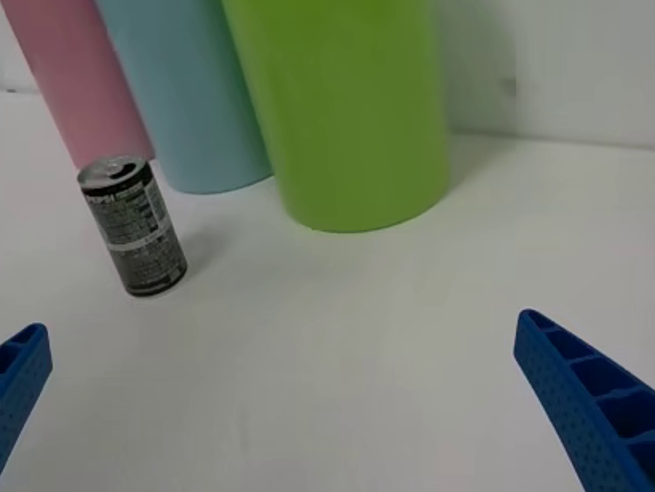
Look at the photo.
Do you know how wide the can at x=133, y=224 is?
5.0 centimetres
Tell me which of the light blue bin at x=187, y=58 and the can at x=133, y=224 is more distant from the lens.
The light blue bin
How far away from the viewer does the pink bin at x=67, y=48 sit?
63.3 centimetres
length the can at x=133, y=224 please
10.9 centimetres
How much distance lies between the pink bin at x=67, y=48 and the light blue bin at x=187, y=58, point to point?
16.7 centimetres
